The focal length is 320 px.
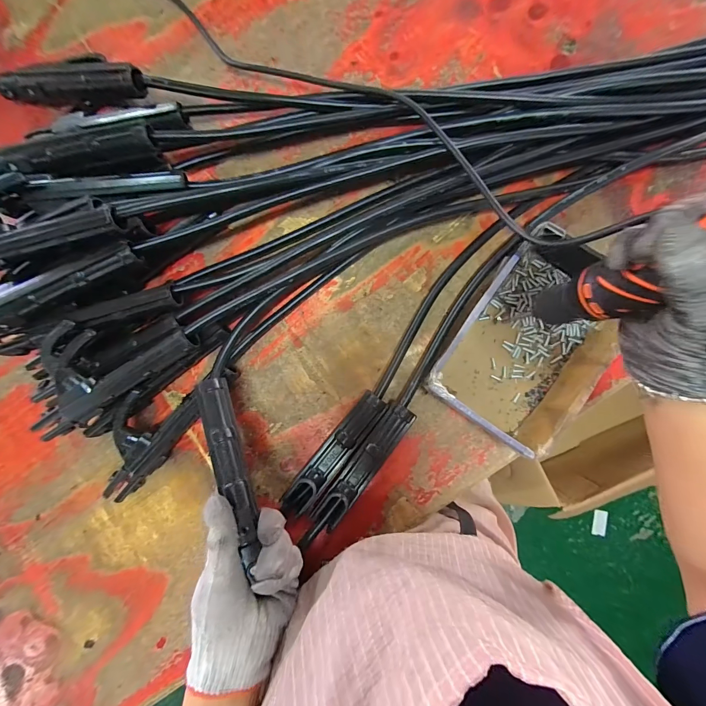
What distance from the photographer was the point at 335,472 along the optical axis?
0.340 m

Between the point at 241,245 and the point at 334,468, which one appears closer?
the point at 334,468

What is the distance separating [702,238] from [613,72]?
0.319 meters

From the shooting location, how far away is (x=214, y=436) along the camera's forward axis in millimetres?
306

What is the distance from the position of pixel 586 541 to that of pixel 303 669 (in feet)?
4.333

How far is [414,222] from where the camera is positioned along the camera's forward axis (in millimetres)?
373

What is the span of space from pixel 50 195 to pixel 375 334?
36.9 cm

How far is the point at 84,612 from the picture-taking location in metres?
0.376

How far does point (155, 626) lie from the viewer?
1.206 ft

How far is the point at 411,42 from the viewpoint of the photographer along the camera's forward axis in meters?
0.386

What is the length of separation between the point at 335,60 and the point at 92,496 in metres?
0.605

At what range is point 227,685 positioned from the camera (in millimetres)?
244

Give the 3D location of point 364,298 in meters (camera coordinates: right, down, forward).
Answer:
(0.014, -0.064, 0.376)

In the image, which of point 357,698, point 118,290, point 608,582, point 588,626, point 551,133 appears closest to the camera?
point 357,698

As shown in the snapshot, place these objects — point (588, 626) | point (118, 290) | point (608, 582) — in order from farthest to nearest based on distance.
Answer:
point (608, 582) → point (118, 290) → point (588, 626)

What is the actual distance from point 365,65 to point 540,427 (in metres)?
0.464

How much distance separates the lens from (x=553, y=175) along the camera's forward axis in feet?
1.199

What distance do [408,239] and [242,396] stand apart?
10.63 inches

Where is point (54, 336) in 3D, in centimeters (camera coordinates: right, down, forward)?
(-29.7, -1.7, 31.6)

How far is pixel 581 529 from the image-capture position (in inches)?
43.57

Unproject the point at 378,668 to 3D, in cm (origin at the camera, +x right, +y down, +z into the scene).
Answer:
(1.4, 17.3, 17.5)

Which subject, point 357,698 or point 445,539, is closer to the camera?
point 357,698

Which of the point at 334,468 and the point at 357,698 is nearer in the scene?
the point at 357,698
